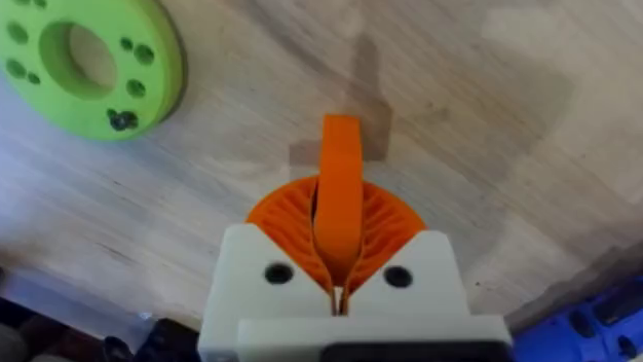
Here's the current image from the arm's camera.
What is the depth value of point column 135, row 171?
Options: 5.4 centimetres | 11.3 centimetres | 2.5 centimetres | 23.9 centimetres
23.9 centimetres
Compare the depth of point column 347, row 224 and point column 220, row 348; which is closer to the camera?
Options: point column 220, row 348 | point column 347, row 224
point column 220, row 348
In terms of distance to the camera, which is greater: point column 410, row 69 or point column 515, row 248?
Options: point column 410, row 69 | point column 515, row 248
point column 515, row 248
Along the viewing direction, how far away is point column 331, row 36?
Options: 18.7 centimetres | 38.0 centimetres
18.7 centimetres
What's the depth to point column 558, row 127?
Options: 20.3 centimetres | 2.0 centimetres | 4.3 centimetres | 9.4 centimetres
20.3 centimetres
